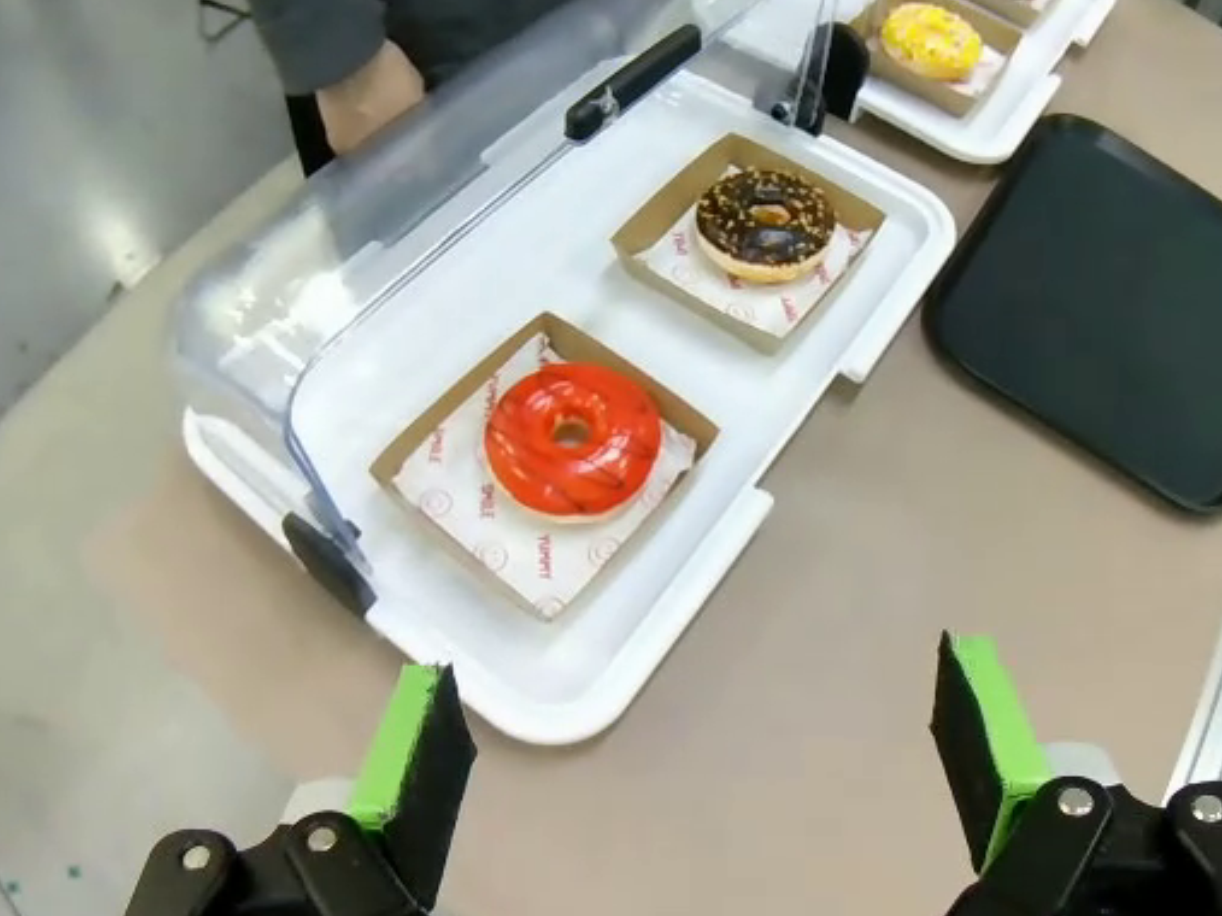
Reading across the image the way English is read, which one comes later, the red donut @ (572, 437) or the chocolate donut @ (765, 225)?
A) the red donut
B) the chocolate donut
=> B
Suppose a laser rangefinder on the camera measures both. Which reflection returns sooner, the yellow donut @ (926, 39) or the red donut @ (572, 437)?
A) the yellow donut
B) the red donut
=> B
If each half of the frame held a separate inventory, which half's inventory, left or right, would be missing the yellow donut @ (926, 39)?
A) right
B) left
=> B
If someone named the wrong side of the yellow donut @ (926, 39) for the red donut @ (572, 437) from the camera's view, which side would a correction say: left or right?
A) right
B) left
=> B
Scanning this photo from top to bottom, which do you reach first, the chocolate donut @ (765, 225) or the red donut @ (572, 437)?
A) the chocolate donut
B) the red donut
=> A
